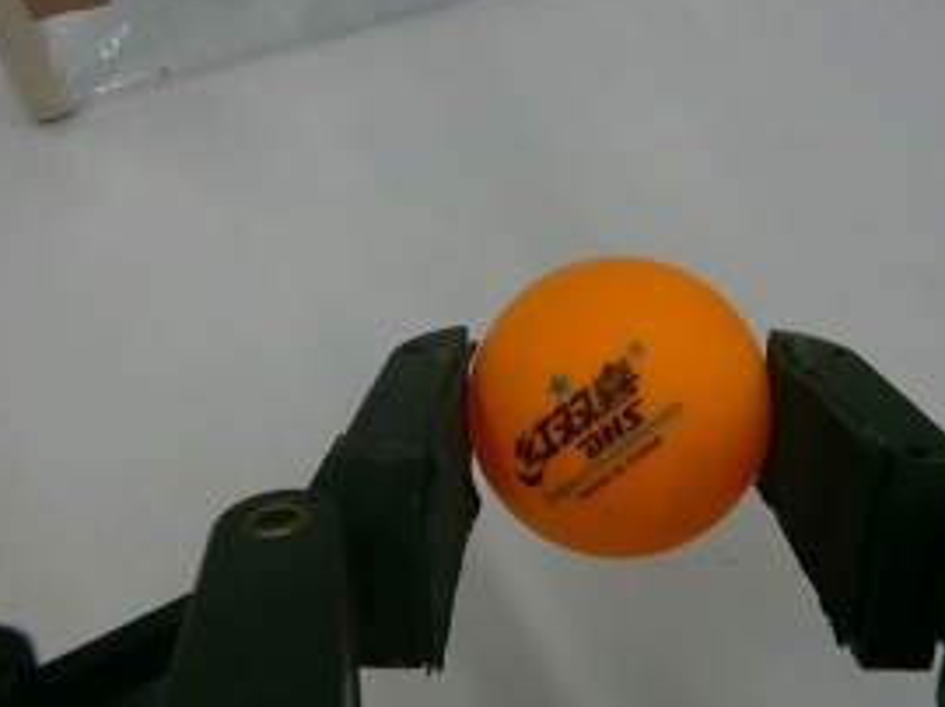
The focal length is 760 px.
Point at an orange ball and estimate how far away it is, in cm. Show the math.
Position in the image: (621, 404)
Opposite edges: (470, 406), (768, 406)
Size in pixels = 768 - 470 = 298 px
True size: about 3.4 cm
Distance = focal length * true size / size in pixels = 760 * 3.4 / 298 = 8.7 cm
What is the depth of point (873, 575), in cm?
7.3
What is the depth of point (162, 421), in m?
0.173
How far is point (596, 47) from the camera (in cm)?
23.9
